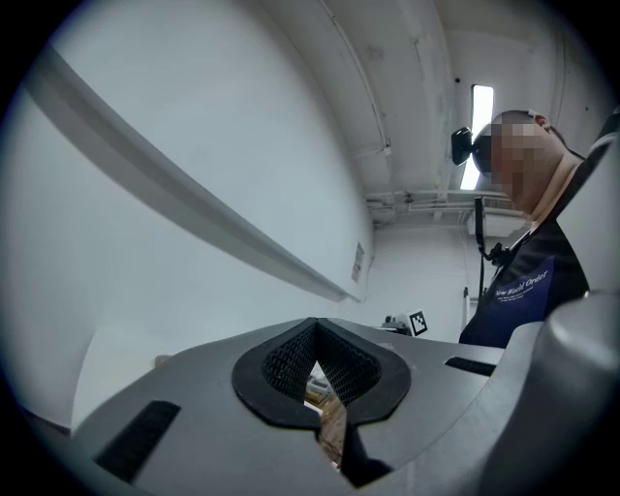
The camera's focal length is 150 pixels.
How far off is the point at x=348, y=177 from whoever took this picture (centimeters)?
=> 173.5 cm
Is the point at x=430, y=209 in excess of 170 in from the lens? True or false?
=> false
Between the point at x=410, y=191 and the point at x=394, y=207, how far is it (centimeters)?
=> 52.0 cm
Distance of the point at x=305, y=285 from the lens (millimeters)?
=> 1381 mm
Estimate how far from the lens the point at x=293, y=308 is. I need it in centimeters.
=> 123.2 cm
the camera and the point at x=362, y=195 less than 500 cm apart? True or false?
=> true
